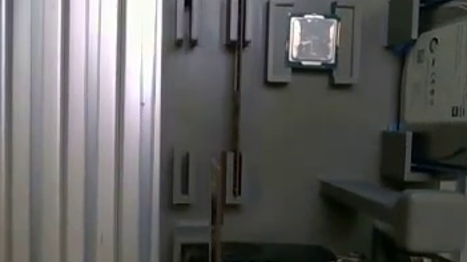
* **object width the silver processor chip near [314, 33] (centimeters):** 3
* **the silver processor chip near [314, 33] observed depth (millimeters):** 361
